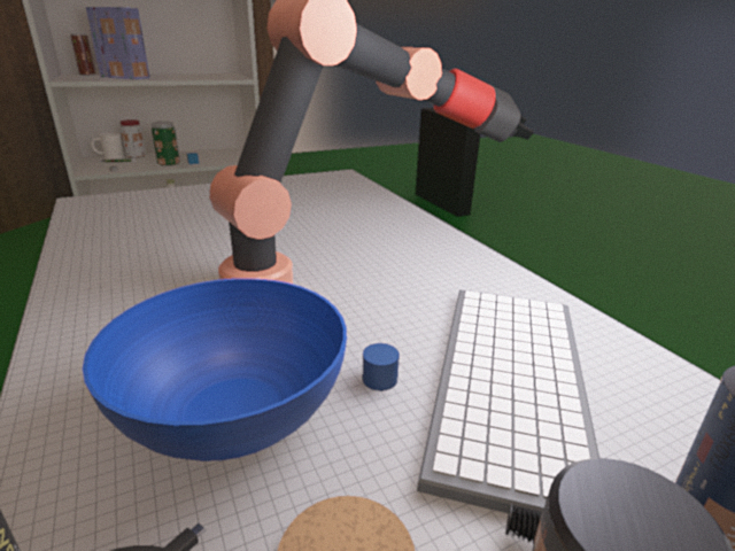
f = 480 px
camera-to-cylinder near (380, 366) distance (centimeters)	43.1
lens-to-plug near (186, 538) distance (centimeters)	30.2
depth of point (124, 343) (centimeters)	40.2
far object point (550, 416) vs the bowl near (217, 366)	bowl near (217, 366)
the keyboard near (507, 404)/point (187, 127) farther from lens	point (187, 127)
